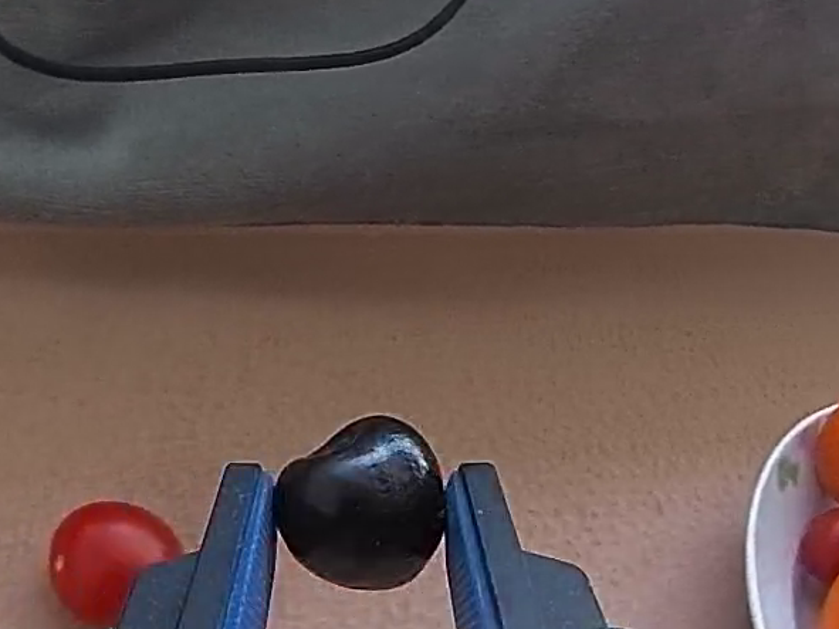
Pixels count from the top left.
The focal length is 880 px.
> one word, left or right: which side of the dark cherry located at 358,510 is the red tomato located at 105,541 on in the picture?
Left
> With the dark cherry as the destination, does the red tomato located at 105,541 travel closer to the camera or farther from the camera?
Closer
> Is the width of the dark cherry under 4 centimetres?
Yes
